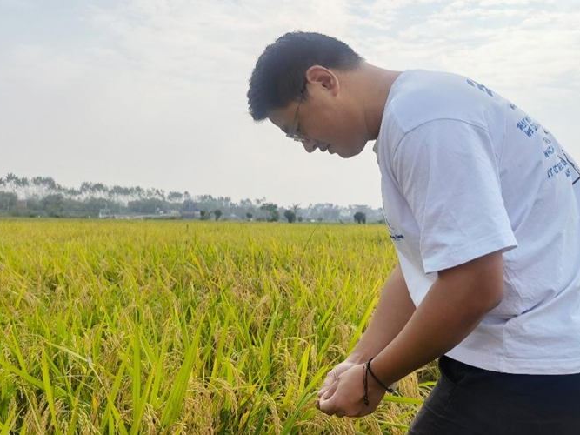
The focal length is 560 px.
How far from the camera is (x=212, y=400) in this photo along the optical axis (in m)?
1.63

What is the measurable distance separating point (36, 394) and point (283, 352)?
0.88m

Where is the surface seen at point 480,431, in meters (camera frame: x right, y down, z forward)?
(0.36, 0.40, 1.05)

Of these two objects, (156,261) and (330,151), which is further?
(156,261)

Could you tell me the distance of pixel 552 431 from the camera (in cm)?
102

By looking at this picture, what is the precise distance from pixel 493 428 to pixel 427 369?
4.92 feet

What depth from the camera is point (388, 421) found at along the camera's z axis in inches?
68.6

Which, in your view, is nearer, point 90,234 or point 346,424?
point 346,424

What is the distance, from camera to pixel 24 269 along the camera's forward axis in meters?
3.96

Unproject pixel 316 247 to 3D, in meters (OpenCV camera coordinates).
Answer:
(0.26, 0.30, 5.58)

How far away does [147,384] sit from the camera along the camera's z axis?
4.54 feet

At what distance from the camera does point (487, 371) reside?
103cm

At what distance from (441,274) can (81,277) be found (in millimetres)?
3017

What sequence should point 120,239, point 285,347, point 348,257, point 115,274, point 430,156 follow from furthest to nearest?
1. point 120,239
2. point 348,257
3. point 115,274
4. point 285,347
5. point 430,156

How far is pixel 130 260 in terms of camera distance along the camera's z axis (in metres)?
4.46

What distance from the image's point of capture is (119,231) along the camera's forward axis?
9.11 meters

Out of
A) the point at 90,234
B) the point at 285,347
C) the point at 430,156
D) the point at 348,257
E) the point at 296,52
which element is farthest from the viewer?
the point at 90,234

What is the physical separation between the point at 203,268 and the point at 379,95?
3107 millimetres

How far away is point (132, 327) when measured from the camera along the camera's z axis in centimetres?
206

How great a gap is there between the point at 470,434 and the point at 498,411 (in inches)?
3.0

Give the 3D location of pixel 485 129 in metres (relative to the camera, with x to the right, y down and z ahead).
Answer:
(0.32, -0.15, 0.93)

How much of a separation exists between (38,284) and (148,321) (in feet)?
3.52
